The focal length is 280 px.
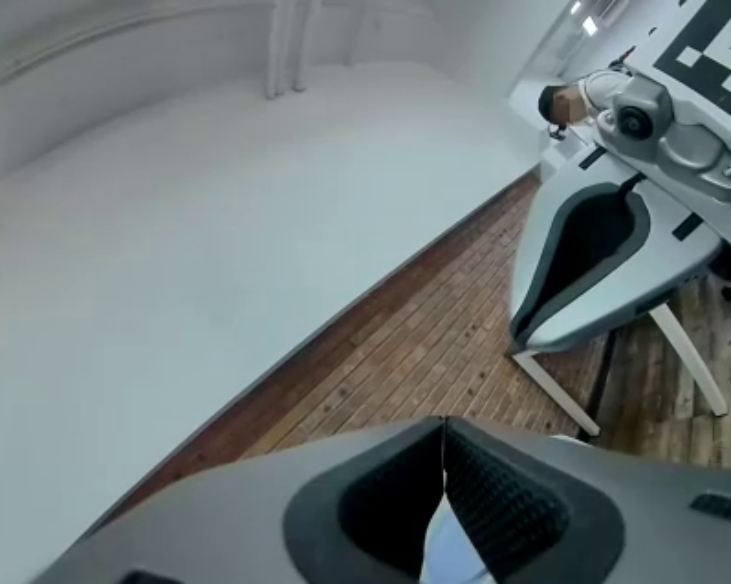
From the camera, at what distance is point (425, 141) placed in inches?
72.29

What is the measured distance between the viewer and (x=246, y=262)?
1.161m

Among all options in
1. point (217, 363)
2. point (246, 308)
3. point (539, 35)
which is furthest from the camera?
point (539, 35)

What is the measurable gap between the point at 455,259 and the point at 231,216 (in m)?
1.217

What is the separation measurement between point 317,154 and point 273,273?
792 millimetres

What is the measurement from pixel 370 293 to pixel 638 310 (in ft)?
4.318

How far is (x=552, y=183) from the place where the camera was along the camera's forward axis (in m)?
0.116

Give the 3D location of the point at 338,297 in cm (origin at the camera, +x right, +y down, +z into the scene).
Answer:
(-11.5, 2.3, 117.8)

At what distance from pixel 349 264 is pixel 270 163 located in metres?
0.725

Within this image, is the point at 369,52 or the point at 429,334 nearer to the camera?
the point at 429,334

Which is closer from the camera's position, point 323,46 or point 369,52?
point 323,46

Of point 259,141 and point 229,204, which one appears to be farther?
point 259,141

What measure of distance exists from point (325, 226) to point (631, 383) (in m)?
2.060

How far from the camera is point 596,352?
5.052 ft

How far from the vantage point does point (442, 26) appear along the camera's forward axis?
7.624ft

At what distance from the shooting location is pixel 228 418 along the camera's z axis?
1.030 metres

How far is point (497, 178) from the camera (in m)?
1.873

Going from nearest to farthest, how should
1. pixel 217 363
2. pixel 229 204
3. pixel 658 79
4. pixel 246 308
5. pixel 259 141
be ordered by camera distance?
pixel 658 79, pixel 217 363, pixel 246 308, pixel 229 204, pixel 259 141

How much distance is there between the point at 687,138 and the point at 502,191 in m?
2.301

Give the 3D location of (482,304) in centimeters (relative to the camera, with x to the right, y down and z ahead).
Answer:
(67.5, 8.0, 151.2)

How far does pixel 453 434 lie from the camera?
94mm

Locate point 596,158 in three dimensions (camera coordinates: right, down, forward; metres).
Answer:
(0.110, -0.068, 0.097)

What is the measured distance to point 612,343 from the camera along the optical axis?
160.3cm
